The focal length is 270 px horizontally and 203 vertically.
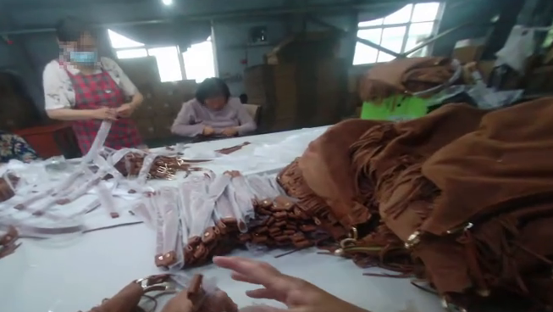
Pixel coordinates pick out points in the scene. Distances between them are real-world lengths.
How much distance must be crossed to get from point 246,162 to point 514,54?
1.624 m

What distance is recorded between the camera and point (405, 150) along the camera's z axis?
57.0 cm

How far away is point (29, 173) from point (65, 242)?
646 millimetres

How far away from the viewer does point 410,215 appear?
16.48 inches

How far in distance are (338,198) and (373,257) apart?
140mm

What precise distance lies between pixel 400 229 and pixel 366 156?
0.691ft

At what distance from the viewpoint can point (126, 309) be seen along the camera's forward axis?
26.8 cm

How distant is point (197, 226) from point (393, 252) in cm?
31.3

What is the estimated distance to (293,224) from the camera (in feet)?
1.653

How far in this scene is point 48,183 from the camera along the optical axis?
2.691ft

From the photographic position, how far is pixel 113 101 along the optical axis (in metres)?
1.528

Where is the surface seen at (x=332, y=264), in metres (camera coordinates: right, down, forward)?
(0.094, 0.241, 0.456)

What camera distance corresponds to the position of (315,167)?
571 millimetres

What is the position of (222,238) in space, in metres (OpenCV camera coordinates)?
(-0.091, 0.190, 0.443)

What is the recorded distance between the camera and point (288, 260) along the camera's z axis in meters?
0.458

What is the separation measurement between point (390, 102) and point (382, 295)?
5.372ft

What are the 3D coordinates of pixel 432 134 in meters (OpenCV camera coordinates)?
(0.267, -0.043, 0.600)

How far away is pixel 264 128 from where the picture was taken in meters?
6.119
